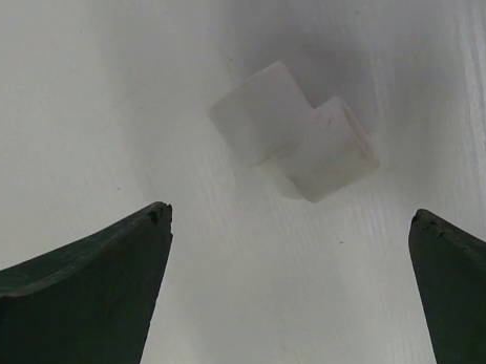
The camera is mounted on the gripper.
the white fitting at (311, 149) broader than 30 mm
yes
Distance of the white fitting at (311, 149) from the lens (mm)? Tell me briefly.
The distance between the lens and the white fitting at (311, 149) is 156 mm.
